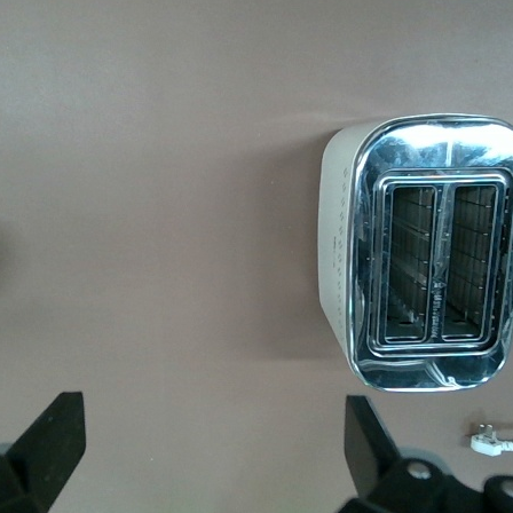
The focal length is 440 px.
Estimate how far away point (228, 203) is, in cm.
54.6
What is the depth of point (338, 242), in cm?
42.1
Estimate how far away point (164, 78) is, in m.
0.513
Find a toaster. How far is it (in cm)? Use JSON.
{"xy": [441, 253], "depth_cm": 37.8}
